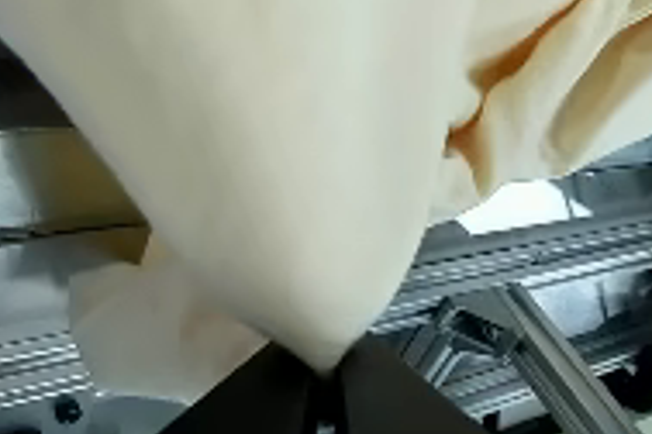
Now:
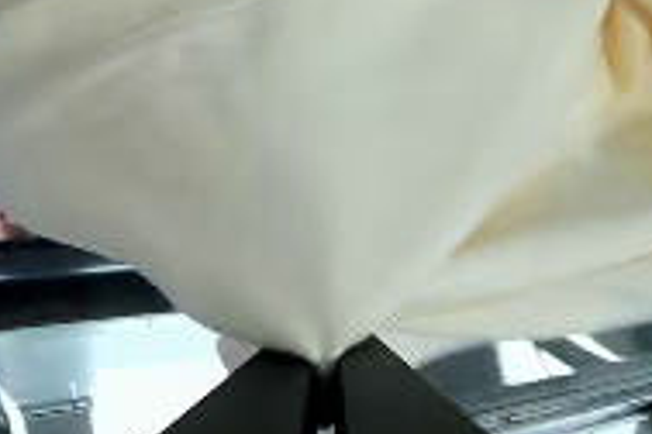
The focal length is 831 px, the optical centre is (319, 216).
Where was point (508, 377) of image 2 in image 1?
[545, 215]
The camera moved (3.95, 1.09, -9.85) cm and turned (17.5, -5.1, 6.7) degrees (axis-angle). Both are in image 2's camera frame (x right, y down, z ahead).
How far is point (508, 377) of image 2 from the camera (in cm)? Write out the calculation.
In image 1: (545, 215)
Lens distortion: small
With the camera's turn undone = (545, 215) rotated by (-17.5, 5.1, -6.7) degrees = (653, 447)
Disparity in x = 653 - 508 = 145 px
Pixels from centre = 653 - 319 = 334 px
Depth = (focal length · move right - pixels from centre · move ahead) / disparity = (831 · 3.95 - 334 · (-9.85)) / 145 = (3282.45 - (-3289.9)) / 145 = 6572.35 / 145 = 45.3 cm
